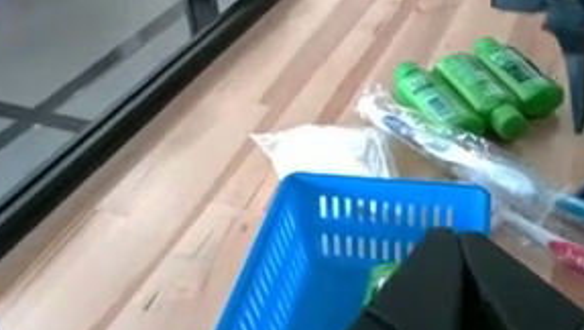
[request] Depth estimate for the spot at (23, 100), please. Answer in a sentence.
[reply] It's 2.515 m away.
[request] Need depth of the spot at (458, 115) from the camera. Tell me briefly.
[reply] Maybe 0.458 m.
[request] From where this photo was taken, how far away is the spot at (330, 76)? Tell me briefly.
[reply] About 0.575 m.
